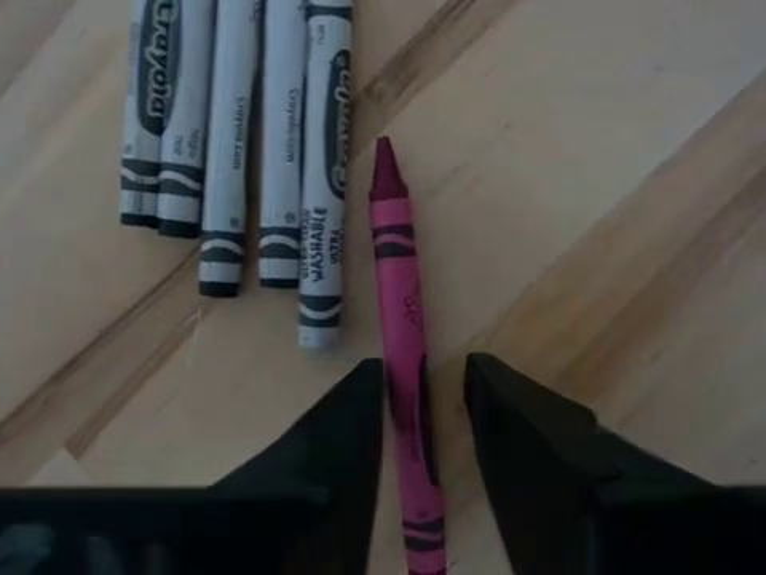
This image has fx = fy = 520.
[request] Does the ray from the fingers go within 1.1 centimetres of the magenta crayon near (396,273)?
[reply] No
